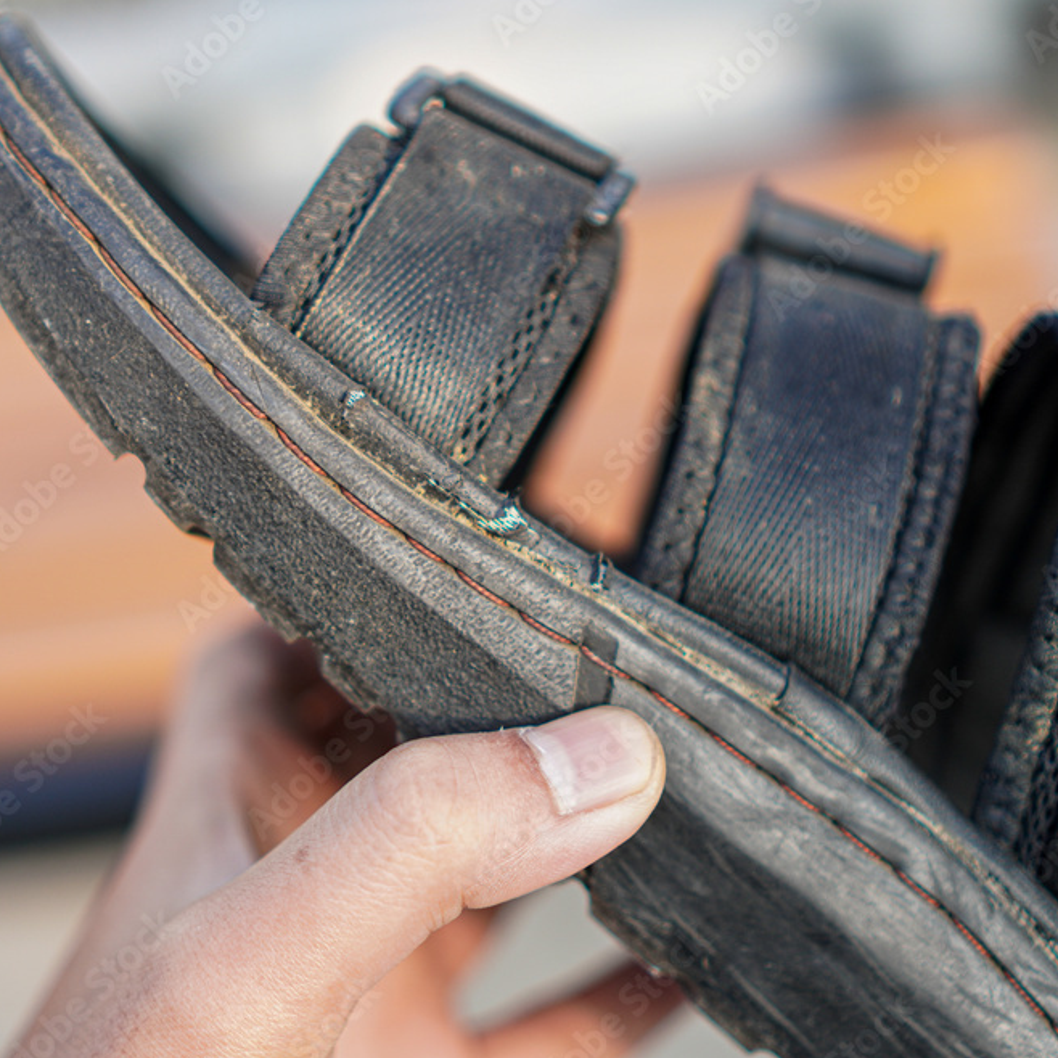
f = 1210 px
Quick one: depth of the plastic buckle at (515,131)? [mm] 155 mm
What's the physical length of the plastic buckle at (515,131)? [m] 0.032 m
